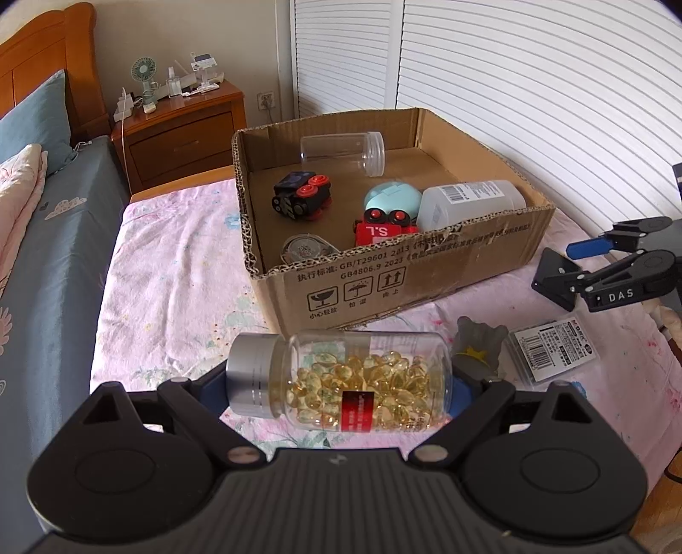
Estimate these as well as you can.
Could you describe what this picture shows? A robot gripper holds a clear bottle of golden capsules in front of an open cardboard box of small items on a cloth-covered table, with a second gripper at the right and a bed and nightstand behind.
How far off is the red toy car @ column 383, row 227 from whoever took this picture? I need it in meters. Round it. I'd say 0.25 m.
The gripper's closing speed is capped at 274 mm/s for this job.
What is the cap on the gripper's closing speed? 274 mm/s
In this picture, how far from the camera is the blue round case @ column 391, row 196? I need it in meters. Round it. 0.28 m.
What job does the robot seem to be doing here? Sorting items with a cardboard box
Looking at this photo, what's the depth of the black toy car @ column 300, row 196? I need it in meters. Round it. Close to 0.27 m.
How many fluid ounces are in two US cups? 16 fluid ounces
